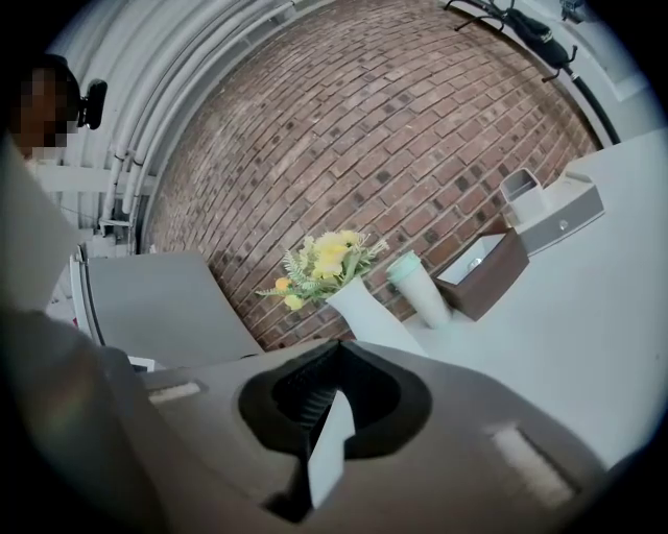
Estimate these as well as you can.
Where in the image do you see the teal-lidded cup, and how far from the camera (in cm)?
(419,287), 33.3 centimeters
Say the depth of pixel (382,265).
49.7 centimeters
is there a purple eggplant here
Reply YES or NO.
NO
